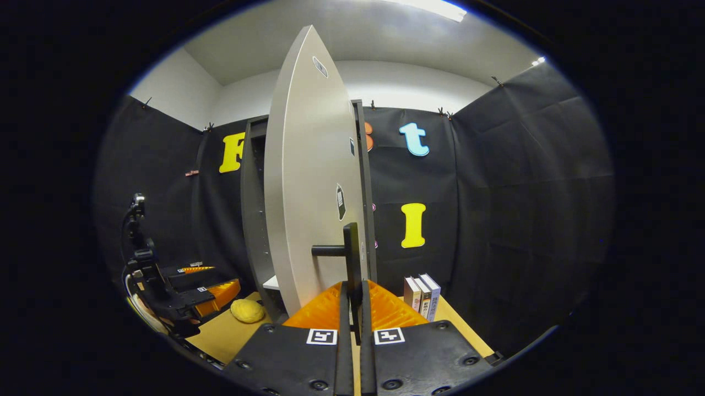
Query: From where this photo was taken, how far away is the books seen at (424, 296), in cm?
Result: I'd estimate 50.8 cm.
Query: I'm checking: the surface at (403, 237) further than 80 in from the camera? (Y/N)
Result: N.
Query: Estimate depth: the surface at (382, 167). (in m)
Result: Approximately 0.994 m.
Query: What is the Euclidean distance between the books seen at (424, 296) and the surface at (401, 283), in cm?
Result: The distance is about 50.2 cm.
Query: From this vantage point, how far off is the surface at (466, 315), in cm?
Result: Somewhere near 72.9 cm.
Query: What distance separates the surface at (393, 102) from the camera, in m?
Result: Looks like 1.111 m.
